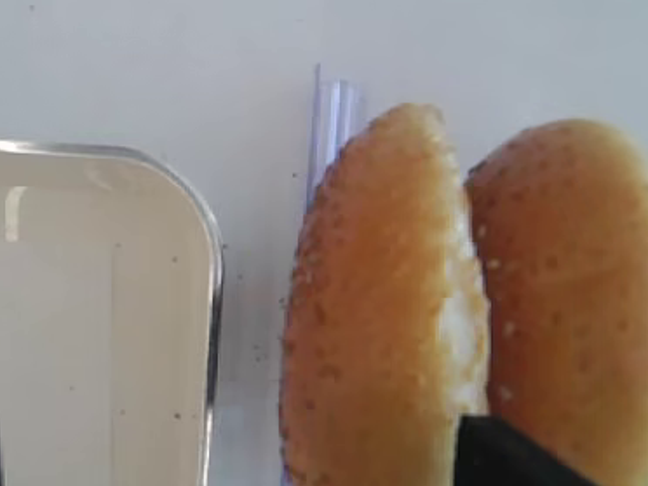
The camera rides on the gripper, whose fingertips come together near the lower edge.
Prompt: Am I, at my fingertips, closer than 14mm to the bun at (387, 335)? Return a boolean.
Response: False

